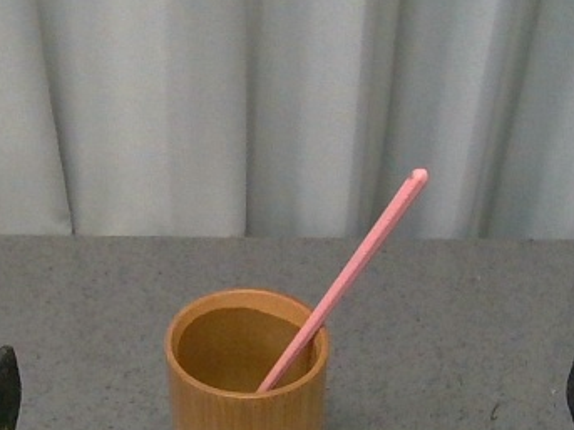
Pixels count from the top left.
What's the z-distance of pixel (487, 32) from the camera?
590 millimetres.
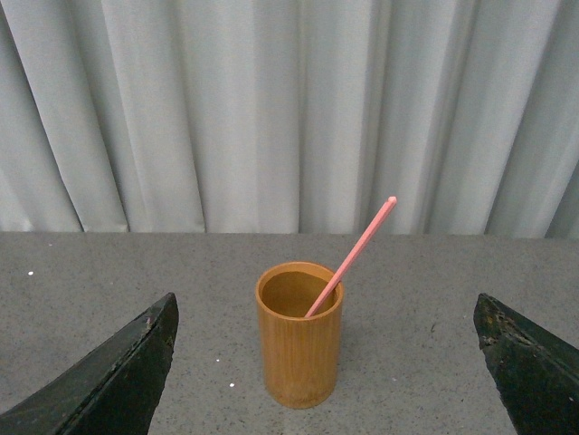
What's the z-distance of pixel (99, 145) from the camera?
575 millimetres.
